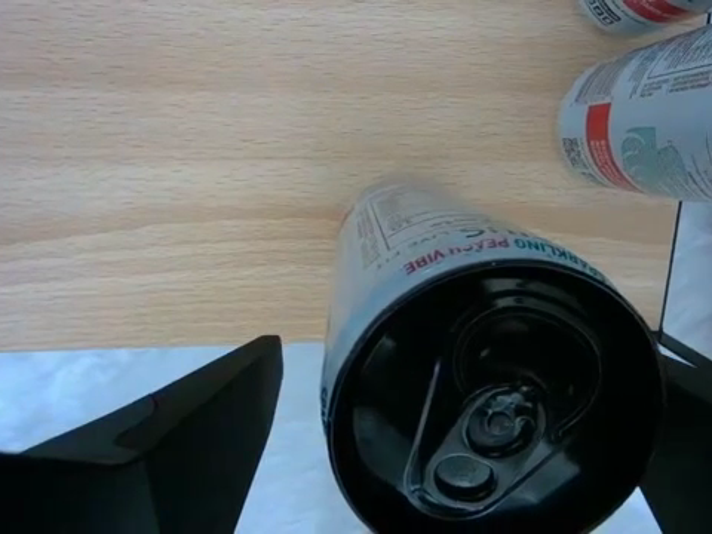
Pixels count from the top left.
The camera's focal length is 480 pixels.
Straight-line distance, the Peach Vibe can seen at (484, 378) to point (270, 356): 1.7in.
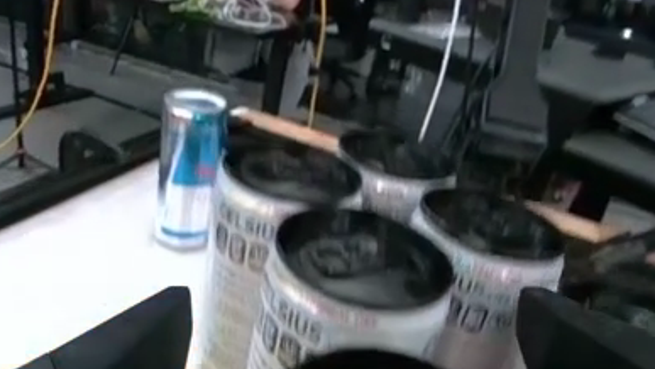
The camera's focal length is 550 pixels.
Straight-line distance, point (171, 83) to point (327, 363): 140.6in.
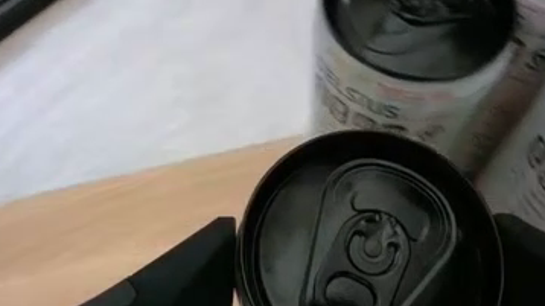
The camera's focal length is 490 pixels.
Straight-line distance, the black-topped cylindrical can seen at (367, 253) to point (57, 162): 11.4in.
